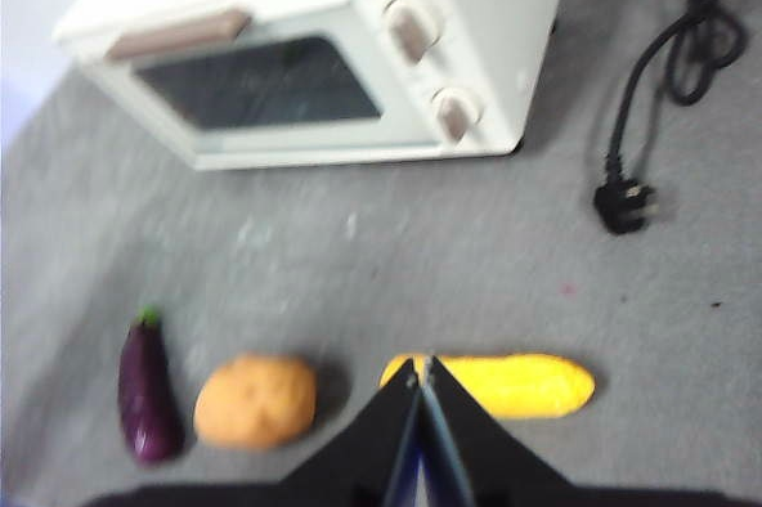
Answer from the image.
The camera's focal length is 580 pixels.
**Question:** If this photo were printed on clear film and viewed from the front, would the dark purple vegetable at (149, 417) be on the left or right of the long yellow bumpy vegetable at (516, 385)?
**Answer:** left

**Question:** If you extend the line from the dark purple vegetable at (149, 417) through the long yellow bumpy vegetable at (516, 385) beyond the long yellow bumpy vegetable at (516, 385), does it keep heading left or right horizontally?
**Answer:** right

